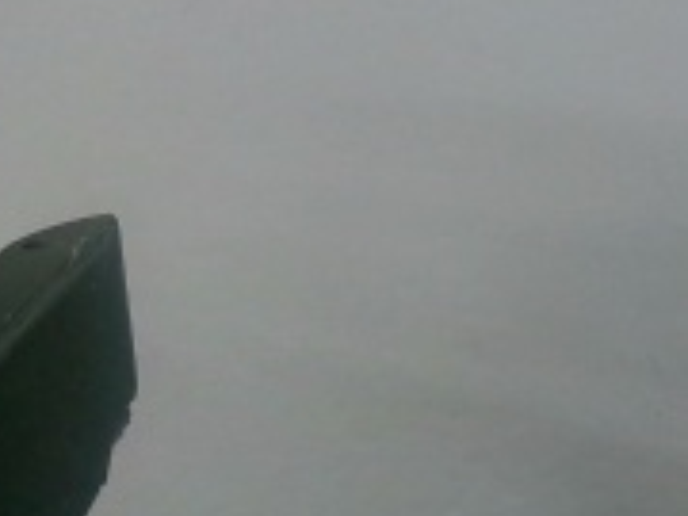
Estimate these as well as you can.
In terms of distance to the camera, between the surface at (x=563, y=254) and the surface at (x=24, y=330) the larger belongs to the surface at (x=563, y=254).
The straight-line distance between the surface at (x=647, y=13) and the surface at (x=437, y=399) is 99 millimeters.
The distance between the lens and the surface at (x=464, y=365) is 141 millimeters.
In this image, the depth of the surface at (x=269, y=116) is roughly 180 millimeters.
